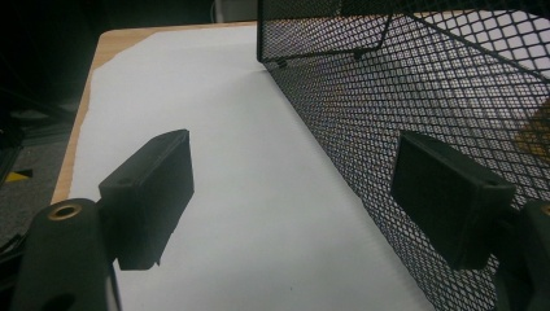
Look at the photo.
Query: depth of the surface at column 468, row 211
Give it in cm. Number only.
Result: 7.1
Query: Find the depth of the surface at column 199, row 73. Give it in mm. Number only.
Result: 317
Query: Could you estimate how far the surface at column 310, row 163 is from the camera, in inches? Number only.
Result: 8.5
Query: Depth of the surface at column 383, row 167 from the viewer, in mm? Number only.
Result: 213
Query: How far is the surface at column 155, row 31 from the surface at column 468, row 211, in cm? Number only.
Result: 45.4
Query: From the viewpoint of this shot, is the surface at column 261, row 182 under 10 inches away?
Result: yes
